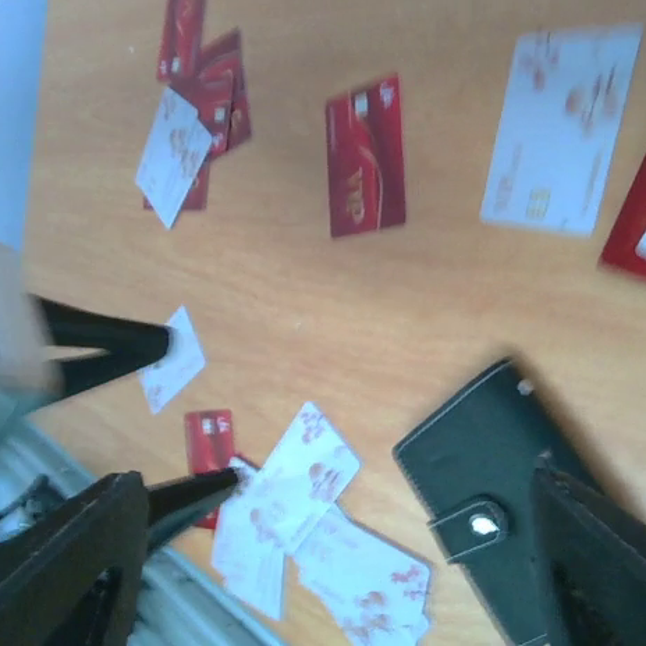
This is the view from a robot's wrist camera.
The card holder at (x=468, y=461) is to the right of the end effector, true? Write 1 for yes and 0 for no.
1
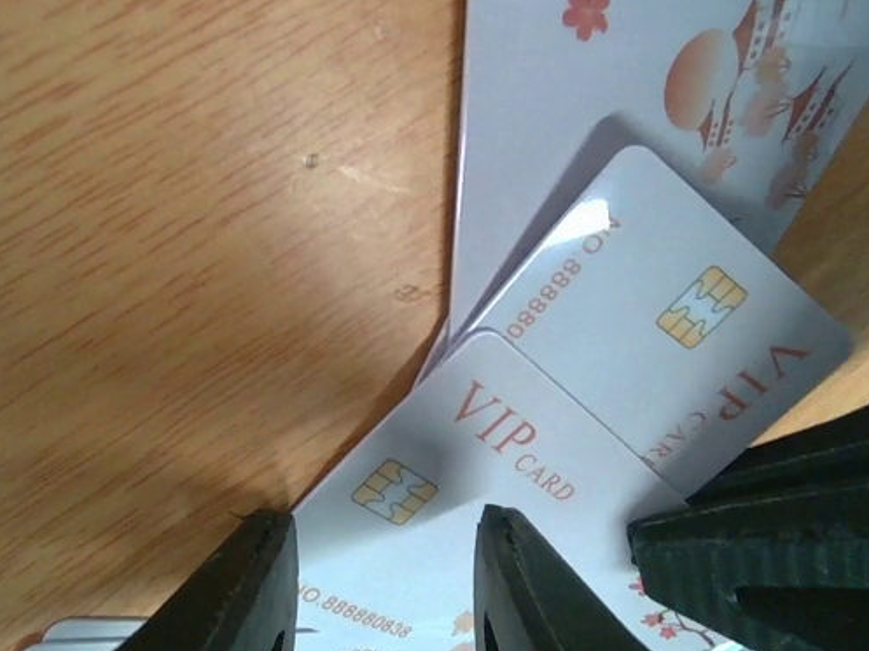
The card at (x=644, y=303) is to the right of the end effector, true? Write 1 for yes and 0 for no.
1
